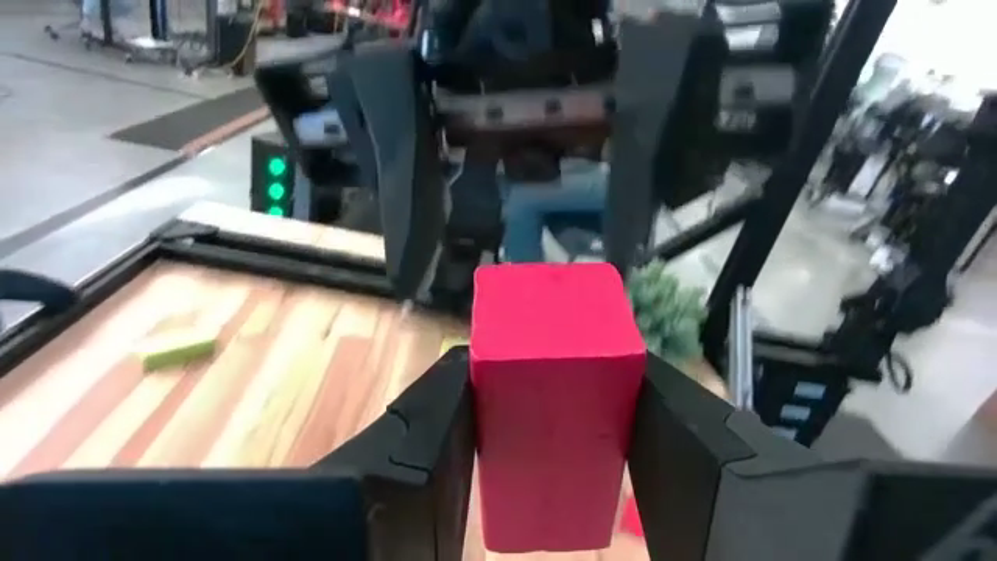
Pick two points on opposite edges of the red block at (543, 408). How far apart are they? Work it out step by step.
Actual size ≈ 2.7 cm
Opposite edges: (477, 408), (633, 408)
Size in pixels = 633 - 477 = 156 px
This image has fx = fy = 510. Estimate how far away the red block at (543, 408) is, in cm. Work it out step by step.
Distance from the camera = focal length * actual size / size in pixels = 510 * 2.7 / 156 = 8.8 cm
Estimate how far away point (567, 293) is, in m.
0.10
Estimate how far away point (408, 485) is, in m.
0.05
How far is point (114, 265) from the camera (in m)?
0.55
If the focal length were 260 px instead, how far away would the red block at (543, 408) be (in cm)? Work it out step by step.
Distance from the camera = focal length * actual size / size in pixels = 260 * 2.7 / 156 = 4.5 cm
